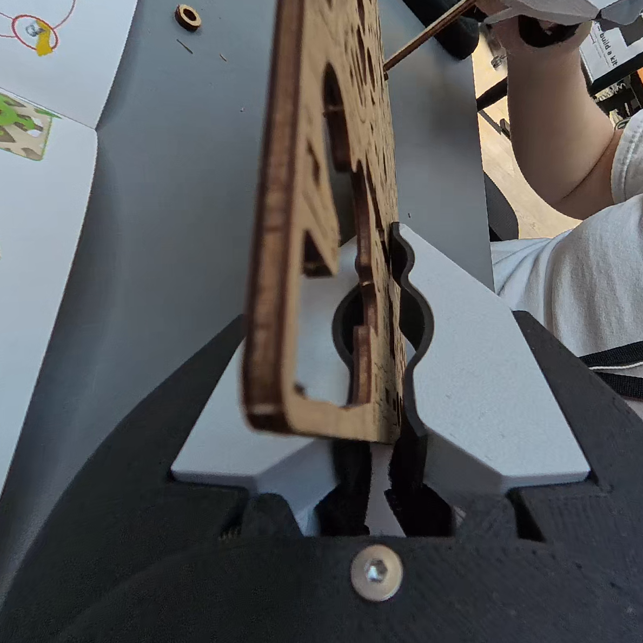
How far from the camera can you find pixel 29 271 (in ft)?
0.34

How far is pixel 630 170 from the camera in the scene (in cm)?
34.4

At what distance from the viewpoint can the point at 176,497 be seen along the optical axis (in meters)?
0.07

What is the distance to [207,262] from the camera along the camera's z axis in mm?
152

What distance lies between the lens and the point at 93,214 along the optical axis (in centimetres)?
13.2

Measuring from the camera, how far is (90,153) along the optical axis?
4.82 inches

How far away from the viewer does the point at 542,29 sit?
211 mm

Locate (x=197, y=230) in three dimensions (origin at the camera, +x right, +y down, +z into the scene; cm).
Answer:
(-4.0, -3.2, 15.2)

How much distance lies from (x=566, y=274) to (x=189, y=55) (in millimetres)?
296

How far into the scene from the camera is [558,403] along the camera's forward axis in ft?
0.23

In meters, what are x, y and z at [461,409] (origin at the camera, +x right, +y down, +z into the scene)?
(0.024, 0.014, 0.073)

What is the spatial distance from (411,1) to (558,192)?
24.3 cm

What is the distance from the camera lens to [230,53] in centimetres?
17.5

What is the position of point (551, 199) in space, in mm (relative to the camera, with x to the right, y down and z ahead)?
(251, -134, 426)

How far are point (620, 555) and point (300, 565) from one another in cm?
4.0
